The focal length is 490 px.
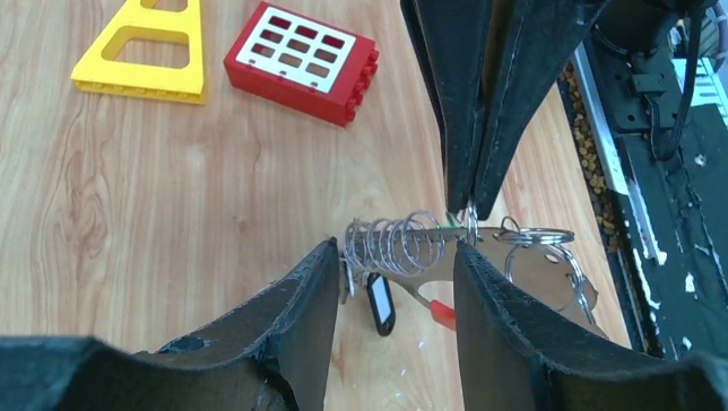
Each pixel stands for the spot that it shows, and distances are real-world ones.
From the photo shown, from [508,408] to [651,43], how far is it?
42.0 centimetres

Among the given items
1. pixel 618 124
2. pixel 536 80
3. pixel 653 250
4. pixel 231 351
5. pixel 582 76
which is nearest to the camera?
pixel 231 351

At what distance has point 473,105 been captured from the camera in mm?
127

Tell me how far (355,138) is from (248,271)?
126 millimetres

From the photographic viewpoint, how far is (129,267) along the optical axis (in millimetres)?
338

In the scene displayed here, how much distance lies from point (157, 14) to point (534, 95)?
1.192 feet

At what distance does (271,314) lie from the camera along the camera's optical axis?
0.300 ft

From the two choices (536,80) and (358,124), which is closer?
(536,80)

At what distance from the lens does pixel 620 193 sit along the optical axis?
0.369 m

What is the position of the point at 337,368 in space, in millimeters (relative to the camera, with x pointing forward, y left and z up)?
(318, 16, -105)

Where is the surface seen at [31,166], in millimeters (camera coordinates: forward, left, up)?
(361, 235, 28)

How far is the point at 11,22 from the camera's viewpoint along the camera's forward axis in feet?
1.328

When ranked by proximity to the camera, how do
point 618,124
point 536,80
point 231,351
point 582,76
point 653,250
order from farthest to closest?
point 582,76
point 618,124
point 653,250
point 536,80
point 231,351

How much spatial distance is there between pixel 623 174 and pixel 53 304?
420 mm

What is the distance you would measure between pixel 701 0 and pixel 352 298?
31.6 centimetres

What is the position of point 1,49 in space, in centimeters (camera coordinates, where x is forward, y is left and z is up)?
(39.6, 28.0, 12.2)

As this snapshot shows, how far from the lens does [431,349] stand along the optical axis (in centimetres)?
32.4

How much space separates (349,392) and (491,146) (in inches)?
9.02

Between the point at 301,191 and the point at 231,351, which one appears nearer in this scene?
the point at 231,351

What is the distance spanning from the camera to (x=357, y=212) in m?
0.356

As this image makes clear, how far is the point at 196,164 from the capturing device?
36.6 centimetres

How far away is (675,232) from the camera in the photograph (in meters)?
0.358
